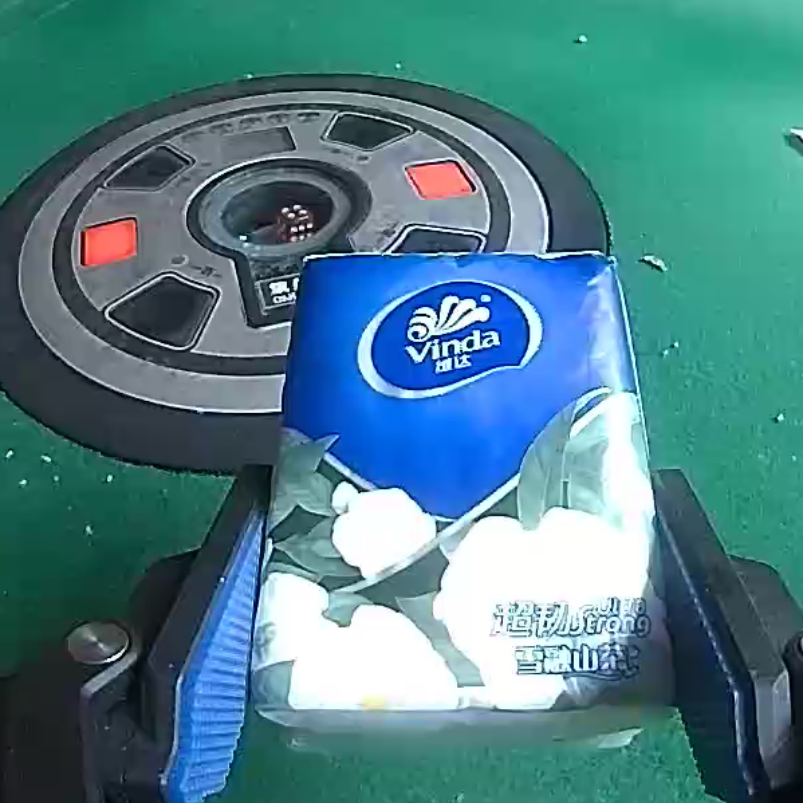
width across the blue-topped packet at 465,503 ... 5.0 centimeters
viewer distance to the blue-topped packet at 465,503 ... 10.3 centimeters
